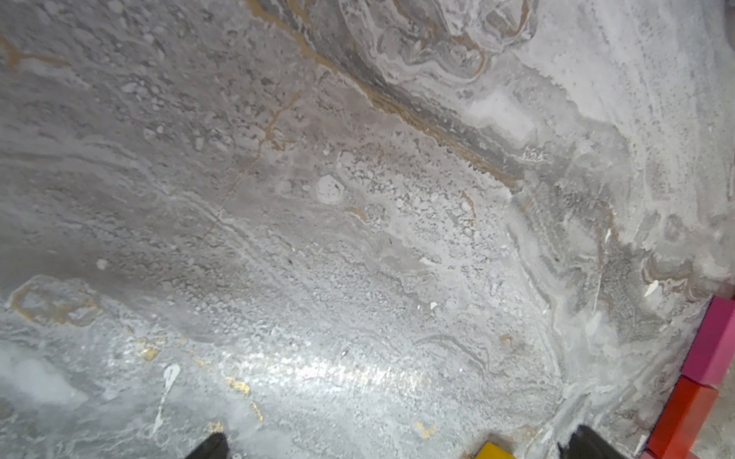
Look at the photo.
Question: Is the camera more than 30cm away from the surface at x=503, y=386?
Answer: no

Question: distance the surface at x=437, y=369 and the surface at x=668, y=167
Answer: 16.9cm

Question: What's the distance to the surface at x=523, y=141 from the camera position?
Answer: 15.4cm

Question: distance from camera to the surface at x=668, y=167?
Answer: 18.4cm

Question: Guess how far the surface at x=437, y=369 is from the lens.
Answer: 16.9cm

Question: Report the depth value at the surface at x=243, y=11.
Answer: 11.5cm

